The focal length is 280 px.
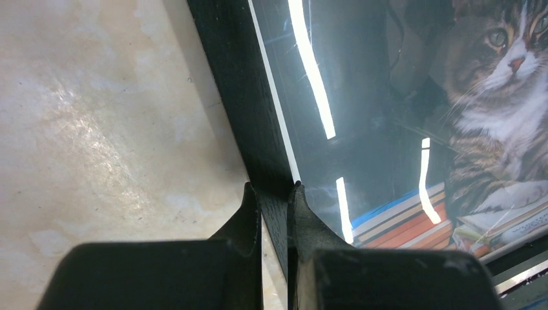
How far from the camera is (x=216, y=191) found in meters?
0.155

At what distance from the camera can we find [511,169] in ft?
0.725

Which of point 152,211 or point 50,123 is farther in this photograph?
point 152,211

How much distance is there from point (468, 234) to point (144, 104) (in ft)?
0.908

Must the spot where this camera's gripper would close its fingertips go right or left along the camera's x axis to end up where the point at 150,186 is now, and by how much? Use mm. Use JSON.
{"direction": "left", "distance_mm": 65}

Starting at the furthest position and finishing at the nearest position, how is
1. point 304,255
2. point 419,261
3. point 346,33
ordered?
1. point 346,33
2. point 304,255
3. point 419,261

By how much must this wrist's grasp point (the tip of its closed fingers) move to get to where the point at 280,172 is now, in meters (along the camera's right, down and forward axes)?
(0.001, -0.010, 0.002)

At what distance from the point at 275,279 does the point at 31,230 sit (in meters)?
0.141

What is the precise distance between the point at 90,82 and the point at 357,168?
145 mm

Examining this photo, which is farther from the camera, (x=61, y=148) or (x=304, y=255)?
(x=61, y=148)

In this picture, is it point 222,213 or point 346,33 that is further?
point 222,213

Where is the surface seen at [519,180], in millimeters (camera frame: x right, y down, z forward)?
(202, 21, 231)

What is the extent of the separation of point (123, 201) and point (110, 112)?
4.7 centimetres

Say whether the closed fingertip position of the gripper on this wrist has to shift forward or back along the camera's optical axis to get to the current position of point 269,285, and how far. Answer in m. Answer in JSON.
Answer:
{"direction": "forward", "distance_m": 0.045}

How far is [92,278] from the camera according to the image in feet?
0.104

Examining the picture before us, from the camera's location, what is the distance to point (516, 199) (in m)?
0.242

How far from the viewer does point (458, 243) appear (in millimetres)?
249

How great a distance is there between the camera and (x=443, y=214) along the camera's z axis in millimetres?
221

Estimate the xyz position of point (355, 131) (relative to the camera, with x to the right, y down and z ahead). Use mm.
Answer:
(45, -14, 162)

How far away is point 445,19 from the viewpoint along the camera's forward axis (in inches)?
5.91

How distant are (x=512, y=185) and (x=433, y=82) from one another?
0.141m

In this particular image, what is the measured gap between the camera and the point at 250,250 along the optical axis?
70 mm

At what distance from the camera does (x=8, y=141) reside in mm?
114

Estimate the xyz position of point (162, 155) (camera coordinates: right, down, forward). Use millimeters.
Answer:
(-57, 0, 137)

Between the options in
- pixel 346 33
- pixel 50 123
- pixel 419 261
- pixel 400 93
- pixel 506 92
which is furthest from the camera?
pixel 506 92

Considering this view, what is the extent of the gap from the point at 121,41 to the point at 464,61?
18.2 cm

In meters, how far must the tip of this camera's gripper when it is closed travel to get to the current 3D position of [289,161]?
0.019
